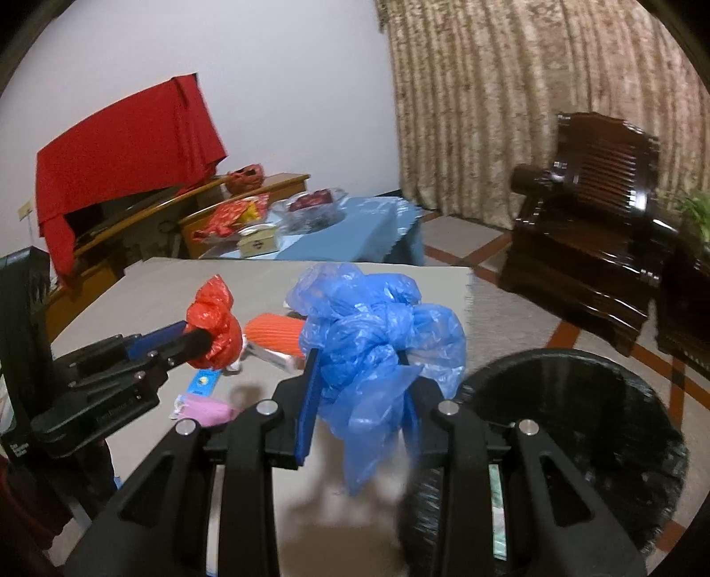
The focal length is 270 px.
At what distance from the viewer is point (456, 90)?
62.84 inches

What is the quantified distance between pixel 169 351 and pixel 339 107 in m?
2.286

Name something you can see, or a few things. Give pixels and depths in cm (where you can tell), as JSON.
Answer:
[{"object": "black bin", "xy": [577, 426]}, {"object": "blue bag", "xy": [377, 337], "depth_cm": 11.6}]

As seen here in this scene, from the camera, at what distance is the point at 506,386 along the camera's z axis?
0.934 ft

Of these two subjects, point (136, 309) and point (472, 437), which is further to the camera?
point (136, 309)

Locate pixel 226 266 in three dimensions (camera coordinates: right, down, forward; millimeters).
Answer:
(-374, -71, 717)

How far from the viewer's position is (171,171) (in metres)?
1.119

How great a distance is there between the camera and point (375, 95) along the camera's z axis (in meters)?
1.961

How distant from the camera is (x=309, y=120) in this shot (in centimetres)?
175.1

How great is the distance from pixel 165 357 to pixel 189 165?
4.596 ft

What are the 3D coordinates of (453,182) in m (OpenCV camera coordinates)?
(0.817, -0.921, 2.063)

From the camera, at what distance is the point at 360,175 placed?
2.232 m

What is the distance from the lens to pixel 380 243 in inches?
32.58

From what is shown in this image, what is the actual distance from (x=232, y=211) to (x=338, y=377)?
0.898m

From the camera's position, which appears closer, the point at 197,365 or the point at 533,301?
the point at 197,365

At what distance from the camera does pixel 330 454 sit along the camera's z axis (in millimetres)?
258

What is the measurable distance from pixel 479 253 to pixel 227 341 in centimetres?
168.6

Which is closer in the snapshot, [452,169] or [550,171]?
[550,171]
